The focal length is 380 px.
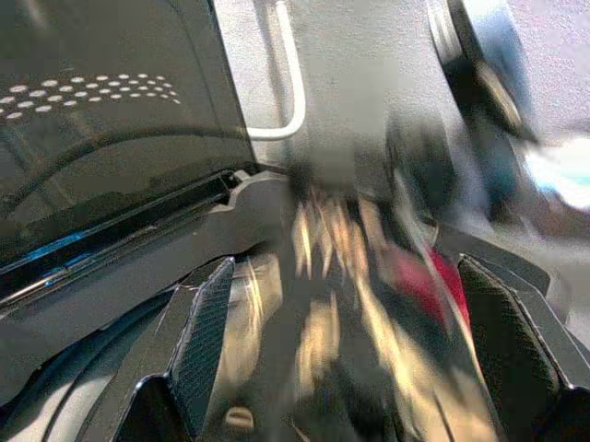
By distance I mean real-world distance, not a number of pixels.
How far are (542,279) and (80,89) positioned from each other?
1.400 ft

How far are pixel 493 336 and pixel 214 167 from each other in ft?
1.418

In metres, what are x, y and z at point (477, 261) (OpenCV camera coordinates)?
(0.049, 0.011, 0.103)

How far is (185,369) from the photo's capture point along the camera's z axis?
0.072 metres

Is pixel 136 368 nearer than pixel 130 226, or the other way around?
pixel 136 368

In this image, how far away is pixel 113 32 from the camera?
0.381 m

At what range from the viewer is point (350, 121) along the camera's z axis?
776mm

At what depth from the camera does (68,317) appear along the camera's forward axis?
0.359 meters

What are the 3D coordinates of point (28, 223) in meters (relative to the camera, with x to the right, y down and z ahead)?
(-0.255, 0.004, 0.355)

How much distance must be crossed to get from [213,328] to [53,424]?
1.305ft

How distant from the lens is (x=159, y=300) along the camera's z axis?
441 mm

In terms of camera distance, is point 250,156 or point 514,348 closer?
point 514,348

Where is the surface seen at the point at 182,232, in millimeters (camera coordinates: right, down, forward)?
(-133, 15, 437)

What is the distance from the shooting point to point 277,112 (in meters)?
0.816

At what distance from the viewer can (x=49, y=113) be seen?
35.3 cm

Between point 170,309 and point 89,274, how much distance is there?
0.338 metres

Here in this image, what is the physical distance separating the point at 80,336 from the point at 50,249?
92 millimetres

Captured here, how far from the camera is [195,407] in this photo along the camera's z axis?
7.6 centimetres

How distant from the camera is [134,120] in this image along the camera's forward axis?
1.339 feet

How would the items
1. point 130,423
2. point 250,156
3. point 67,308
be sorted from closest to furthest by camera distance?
1. point 130,423
2. point 67,308
3. point 250,156

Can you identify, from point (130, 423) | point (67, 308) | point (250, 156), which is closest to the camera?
point (130, 423)

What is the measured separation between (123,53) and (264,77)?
1.389 feet

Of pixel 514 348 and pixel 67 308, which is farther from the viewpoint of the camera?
pixel 67 308
